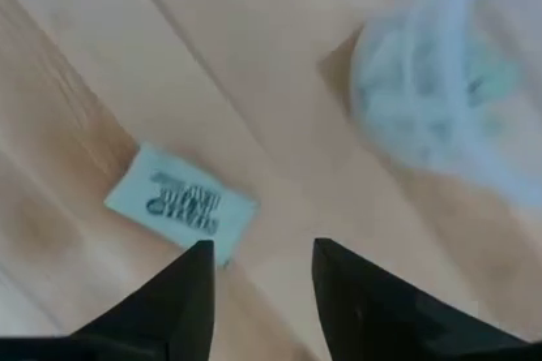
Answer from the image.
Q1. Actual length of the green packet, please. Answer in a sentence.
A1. In the real world, the longest dimension of the green packet is about 0.058 meters.

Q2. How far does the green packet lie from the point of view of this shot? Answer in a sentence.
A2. The depth at the green packet is 0.186 meters.

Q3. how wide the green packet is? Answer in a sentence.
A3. For the green packet, the width is 0.033 meters.

